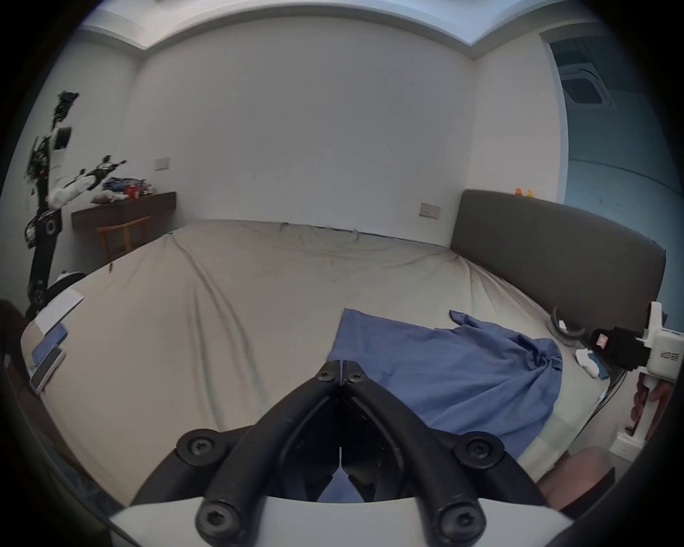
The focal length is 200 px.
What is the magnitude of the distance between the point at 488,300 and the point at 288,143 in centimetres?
144.9

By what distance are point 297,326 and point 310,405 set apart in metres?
0.369

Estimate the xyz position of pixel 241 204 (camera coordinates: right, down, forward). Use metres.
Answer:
(-0.721, -0.502, 1.289)

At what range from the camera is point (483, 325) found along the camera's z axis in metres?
0.470

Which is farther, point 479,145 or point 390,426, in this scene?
point 479,145

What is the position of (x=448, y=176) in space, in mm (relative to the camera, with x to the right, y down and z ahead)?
(807, -750, 1295)

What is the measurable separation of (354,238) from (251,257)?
26.08 inches

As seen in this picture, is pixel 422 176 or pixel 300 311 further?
pixel 422 176

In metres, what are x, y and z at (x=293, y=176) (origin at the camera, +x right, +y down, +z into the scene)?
(-0.332, -0.665, 1.250)

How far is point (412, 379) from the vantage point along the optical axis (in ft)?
1.042

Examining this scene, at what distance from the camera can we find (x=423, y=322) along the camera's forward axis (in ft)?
1.623

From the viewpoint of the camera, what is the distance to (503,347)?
37.6 cm

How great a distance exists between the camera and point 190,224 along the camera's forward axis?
1.117 meters

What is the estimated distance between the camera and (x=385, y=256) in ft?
3.221

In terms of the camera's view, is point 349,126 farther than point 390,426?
Yes

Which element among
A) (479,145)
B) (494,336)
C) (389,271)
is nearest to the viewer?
(494,336)

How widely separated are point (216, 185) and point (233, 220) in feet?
1.023

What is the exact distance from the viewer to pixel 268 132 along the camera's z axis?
1.104 meters

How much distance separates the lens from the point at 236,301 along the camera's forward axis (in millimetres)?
461

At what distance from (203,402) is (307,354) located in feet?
0.660

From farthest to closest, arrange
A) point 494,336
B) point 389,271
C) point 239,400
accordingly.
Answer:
point 389,271 → point 494,336 → point 239,400

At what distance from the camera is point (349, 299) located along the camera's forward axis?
56.0 centimetres

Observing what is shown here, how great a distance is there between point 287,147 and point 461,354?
1.445 meters
